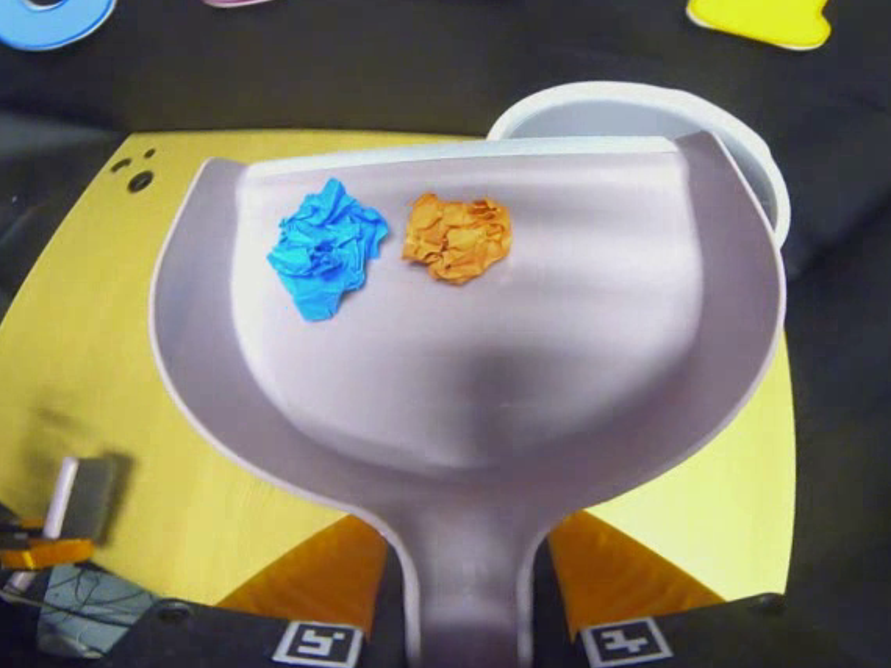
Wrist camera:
Input: What is the true 3D distance from the smaller orange wad @ x=458, y=237 to the blue paper wad @ x=327, y=244? [mm] Number only.
Output: 49
Input: is the smaller orange wad @ x=458, y=237 thinner than 60 millimeters across
Output: Yes.
Input: From this vantage point, how far off is the smaller orange wad @ x=458, y=237? [mm] Number only.
Output: 180
Input: What is the distance between the camera and the dustpan? [mm] Number only.
Output: 173
Input: The blue paper wad @ x=327, y=244 is how far from the camera? [mm] Number only.
Output: 181
